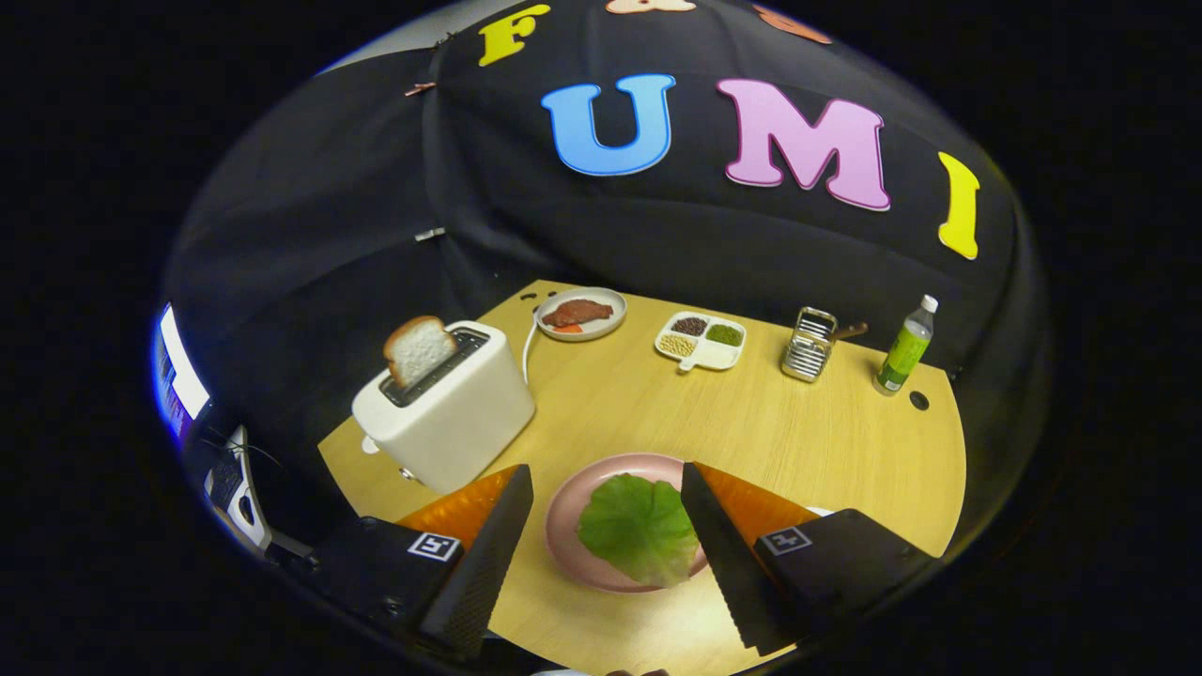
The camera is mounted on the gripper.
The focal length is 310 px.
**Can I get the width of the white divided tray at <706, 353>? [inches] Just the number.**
6.3

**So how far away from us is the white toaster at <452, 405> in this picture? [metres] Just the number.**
0.302

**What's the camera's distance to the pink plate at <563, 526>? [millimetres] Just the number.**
293

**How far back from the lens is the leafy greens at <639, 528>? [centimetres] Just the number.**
27.3

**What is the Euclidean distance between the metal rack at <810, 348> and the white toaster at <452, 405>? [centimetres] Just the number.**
54.4

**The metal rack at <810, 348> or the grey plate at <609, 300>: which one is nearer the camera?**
metal rack

